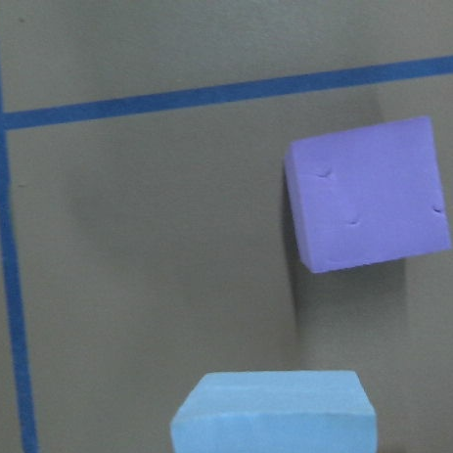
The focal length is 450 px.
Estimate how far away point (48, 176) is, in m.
0.272
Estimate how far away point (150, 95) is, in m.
0.268
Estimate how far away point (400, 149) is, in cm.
20.3
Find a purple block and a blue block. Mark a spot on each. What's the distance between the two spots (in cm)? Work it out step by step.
Purple block: at (367, 201), depth ≈ 20.4 cm
Blue block: at (241, 420), depth ≈ 13.8 cm
Difference in the image plane ≈ 9.2 cm
Depth difference = 20.4 − 13.8 = 6.6 cm
Straight-line distance = √(difference in the image plane² + depth difference²) = √(9.2² + 6.6²) = 11.3 cm
